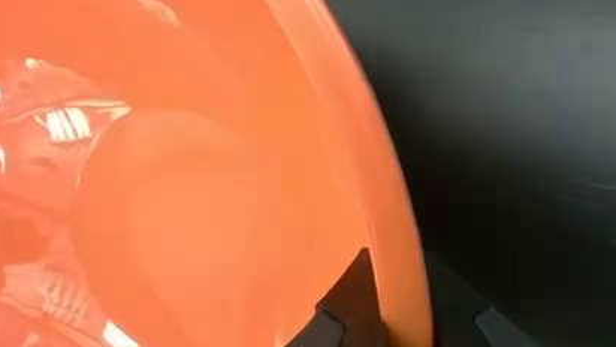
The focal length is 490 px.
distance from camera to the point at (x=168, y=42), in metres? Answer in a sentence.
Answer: The camera is 0.134 metres from the point at (x=168, y=42).
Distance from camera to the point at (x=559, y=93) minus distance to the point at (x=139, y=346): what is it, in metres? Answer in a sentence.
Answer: It's 0.085 metres deeper.
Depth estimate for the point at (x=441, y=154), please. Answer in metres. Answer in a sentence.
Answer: The camera is 0.268 metres from the point at (x=441, y=154).
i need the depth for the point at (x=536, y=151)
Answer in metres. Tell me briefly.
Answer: Roughly 0.238 metres from the viewpoint.
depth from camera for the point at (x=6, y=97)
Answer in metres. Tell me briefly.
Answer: Looks like 0.153 metres.
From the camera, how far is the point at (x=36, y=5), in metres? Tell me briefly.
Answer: Looks like 0.141 metres.
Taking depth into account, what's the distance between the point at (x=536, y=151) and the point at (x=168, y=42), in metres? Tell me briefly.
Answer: Roughly 0.186 metres.
